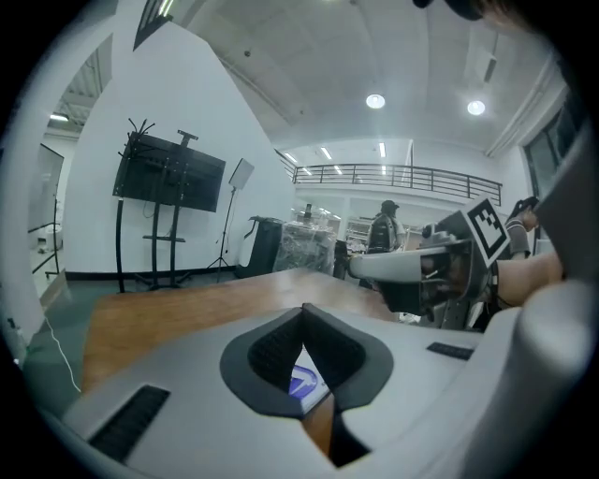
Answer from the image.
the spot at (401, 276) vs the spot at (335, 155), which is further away spot at (335, 155)
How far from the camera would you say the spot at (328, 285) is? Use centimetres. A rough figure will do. 69
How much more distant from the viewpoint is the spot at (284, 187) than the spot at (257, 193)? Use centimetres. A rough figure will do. 66
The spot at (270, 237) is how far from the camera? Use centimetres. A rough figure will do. 194
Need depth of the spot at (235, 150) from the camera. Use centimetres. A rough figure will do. 195
